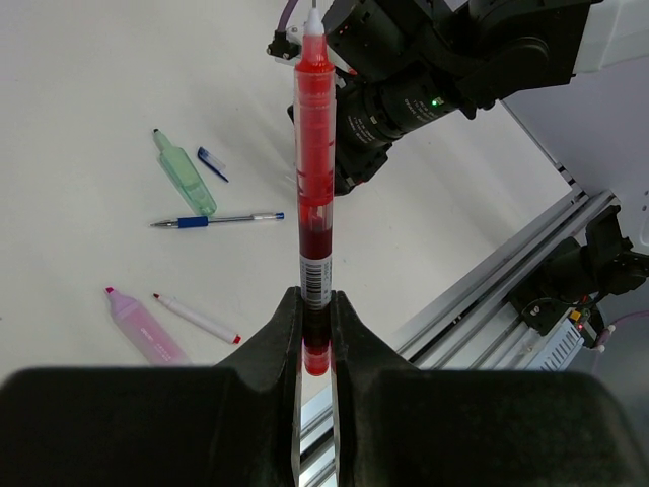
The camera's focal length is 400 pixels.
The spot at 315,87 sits eighty-five millimetres from the camera.
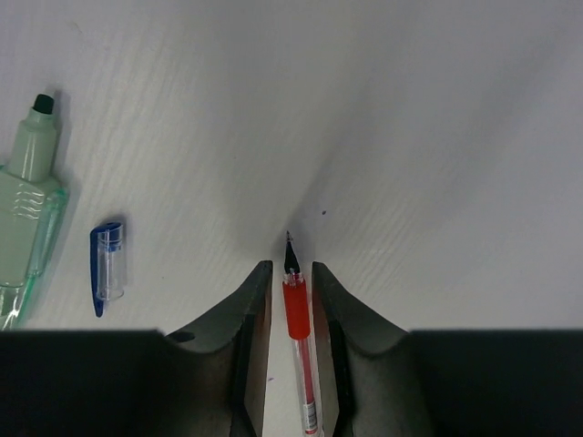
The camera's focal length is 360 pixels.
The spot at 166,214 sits one hundred forty-four millimetres from the camera.
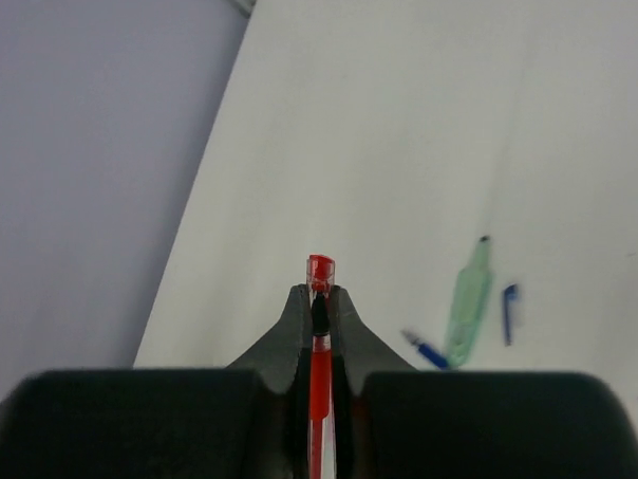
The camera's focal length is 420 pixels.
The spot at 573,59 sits three hundred sixty-four millimetres from the camera.
